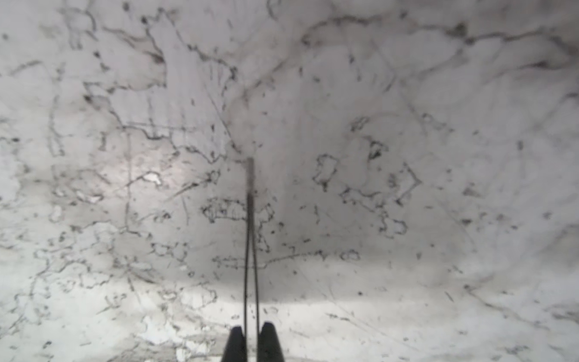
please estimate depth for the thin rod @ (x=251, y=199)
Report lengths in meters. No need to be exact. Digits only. 0.09
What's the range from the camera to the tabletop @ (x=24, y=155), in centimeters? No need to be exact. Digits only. 7
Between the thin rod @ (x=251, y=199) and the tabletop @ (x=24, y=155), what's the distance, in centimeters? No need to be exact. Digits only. 7
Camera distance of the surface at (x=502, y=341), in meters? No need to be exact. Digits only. 0.12
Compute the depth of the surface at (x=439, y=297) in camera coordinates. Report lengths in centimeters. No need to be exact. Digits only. 11
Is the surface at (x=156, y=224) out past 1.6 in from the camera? yep
